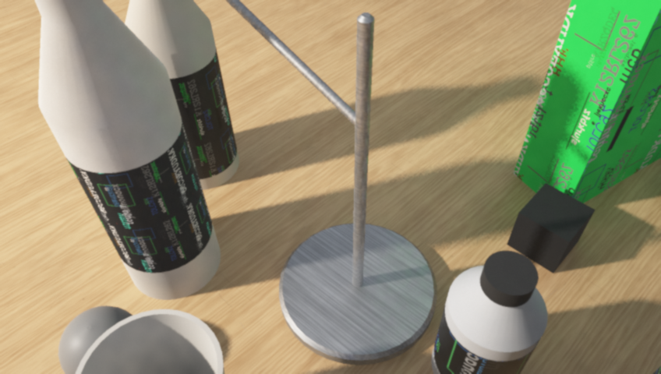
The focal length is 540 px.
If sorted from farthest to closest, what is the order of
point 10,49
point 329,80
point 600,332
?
point 10,49
point 329,80
point 600,332

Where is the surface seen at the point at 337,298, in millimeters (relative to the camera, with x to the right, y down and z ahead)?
(5, 87, 422)

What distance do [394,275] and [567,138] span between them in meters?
0.182

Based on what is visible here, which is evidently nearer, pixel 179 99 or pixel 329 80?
pixel 179 99

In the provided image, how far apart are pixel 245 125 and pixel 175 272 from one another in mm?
213

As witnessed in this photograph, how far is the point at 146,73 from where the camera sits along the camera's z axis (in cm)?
31.1

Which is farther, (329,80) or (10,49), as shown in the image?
(10,49)

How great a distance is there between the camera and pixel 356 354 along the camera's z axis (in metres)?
0.391

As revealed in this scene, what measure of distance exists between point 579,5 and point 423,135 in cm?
21.1

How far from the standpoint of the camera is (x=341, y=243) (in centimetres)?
45.7

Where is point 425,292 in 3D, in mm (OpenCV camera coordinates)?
(75, 83, 424)

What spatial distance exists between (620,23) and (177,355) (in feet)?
1.191

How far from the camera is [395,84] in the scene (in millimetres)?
623

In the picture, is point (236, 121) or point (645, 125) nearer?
point (645, 125)

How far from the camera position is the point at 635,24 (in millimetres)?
355

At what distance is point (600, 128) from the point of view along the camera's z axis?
41.3 cm

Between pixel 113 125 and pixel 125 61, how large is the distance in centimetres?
3.7

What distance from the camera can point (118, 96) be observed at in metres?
0.300

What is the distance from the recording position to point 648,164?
1.728 feet

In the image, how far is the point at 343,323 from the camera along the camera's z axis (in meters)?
0.407

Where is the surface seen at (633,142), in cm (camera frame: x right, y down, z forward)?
(26.0, -3.8, 46.4)

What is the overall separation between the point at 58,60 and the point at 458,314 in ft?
0.876

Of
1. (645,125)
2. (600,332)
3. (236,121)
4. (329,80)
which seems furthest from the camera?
(329,80)
